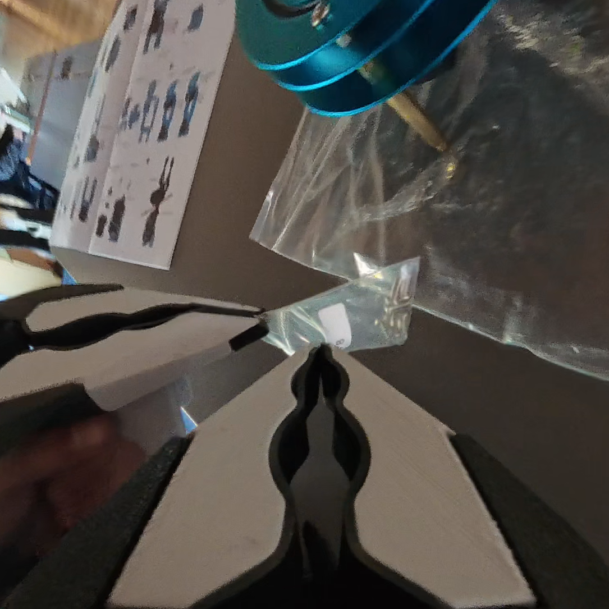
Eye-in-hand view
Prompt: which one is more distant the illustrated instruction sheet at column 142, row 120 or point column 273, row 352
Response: the illustrated instruction sheet at column 142, row 120

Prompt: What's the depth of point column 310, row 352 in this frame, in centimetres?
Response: 12.8 centimetres

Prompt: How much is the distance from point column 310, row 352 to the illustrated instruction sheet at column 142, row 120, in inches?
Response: 17.2 inches

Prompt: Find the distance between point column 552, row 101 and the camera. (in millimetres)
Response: 176 millimetres

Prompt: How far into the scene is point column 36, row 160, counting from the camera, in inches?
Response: 126.8 inches

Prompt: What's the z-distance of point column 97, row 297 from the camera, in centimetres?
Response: 19.4 centimetres

